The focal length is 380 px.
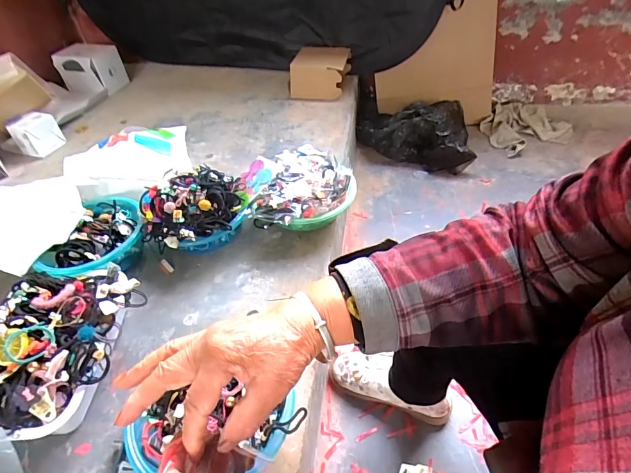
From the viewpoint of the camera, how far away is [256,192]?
82.7cm

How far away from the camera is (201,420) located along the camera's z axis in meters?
0.258

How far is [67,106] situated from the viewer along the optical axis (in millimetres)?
1408

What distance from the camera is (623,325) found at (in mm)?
210

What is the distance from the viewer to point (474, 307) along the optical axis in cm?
31.1

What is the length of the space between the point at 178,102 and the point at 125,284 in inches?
43.09

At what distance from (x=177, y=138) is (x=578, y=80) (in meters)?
1.491

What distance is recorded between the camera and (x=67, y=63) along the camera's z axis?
4.967 feet

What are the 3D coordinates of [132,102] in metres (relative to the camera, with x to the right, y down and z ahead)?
(-0.729, -0.532, 1.511)

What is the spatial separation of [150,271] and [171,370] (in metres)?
0.596

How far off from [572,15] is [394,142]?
0.749 meters

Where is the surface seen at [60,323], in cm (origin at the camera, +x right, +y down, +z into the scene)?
(-38.9, 13.2, 57.9)

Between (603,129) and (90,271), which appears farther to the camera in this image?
(603,129)

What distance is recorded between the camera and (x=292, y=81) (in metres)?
1.348

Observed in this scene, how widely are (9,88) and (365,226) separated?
45.62 inches

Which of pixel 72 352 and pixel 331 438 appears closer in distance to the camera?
pixel 72 352

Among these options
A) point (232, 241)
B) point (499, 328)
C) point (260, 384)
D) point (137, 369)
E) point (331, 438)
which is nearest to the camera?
point (260, 384)

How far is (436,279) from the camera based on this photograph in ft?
0.992

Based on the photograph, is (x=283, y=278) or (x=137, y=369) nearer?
(x=137, y=369)

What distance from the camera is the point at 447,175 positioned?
1.285 metres

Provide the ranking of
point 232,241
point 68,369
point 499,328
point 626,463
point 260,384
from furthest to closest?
point 232,241, point 68,369, point 499,328, point 260,384, point 626,463

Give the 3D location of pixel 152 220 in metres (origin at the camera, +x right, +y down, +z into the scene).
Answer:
(-0.325, -0.031, 0.760)

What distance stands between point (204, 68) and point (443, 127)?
1080 millimetres
